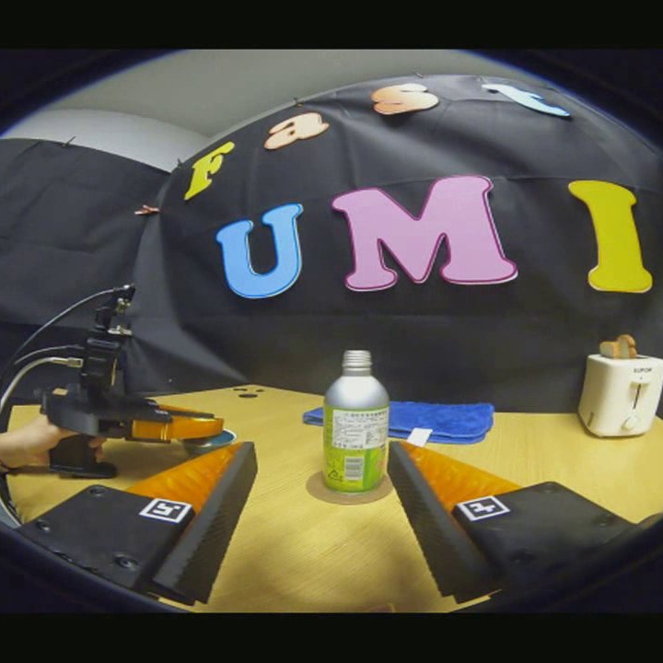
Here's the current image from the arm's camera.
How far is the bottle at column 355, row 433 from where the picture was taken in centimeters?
Roughly 24.0 cm from the viewpoint.

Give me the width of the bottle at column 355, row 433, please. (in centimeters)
Best guess: 6.1 cm.

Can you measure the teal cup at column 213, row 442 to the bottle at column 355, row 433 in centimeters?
19.0 cm or so.

